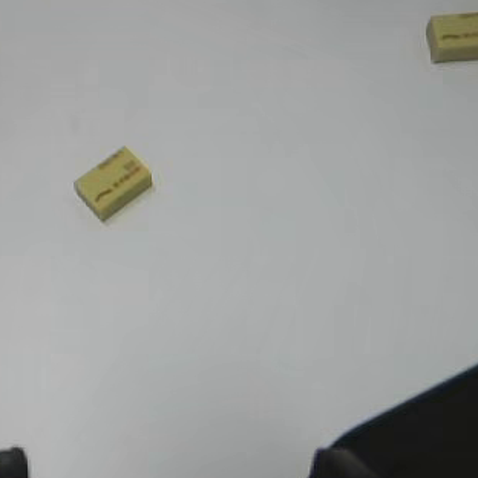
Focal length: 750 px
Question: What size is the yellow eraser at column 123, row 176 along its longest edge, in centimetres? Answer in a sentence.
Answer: In the real world, the longest dimension of the yellow eraser at column 123, row 176 is about 3.3 cm.

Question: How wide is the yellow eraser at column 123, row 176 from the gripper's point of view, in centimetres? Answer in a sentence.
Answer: A gripper closing on the yellow eraser at column 123, row 176 needs an opening of about 2.2 cm.

